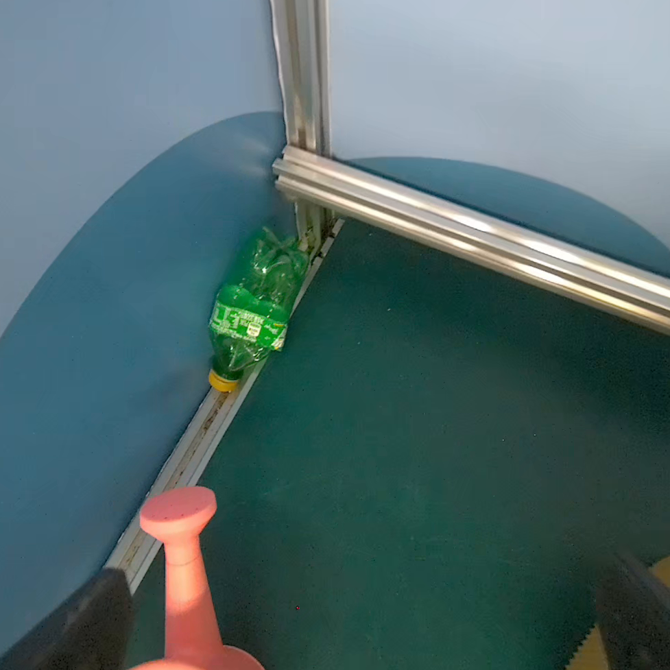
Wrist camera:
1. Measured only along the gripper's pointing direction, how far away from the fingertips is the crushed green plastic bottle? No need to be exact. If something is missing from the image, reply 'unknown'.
About 316 mm
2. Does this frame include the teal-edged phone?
Nope
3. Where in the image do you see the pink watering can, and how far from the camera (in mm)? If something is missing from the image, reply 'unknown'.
[184, 576], 260 mm
